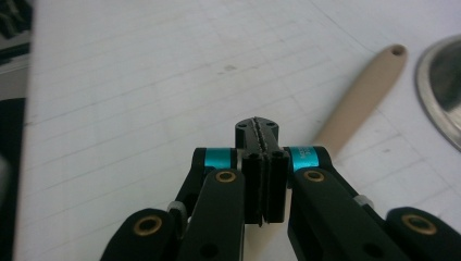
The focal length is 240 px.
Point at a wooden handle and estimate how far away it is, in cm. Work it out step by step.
Pixel: (376, 78)
Endpoints: (350, 89), (374, 108)
Apparent size = √((374 − 350)² + (108 − 89)²) = 31 px
Actual size ≈ 2.1 cm
Depth = focal length × actual size ÷ apparent size = 240 × 2.1 ÷ 31 = 16.3 cm
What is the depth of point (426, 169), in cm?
14.1
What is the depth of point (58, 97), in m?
0.192
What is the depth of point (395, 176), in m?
0.140
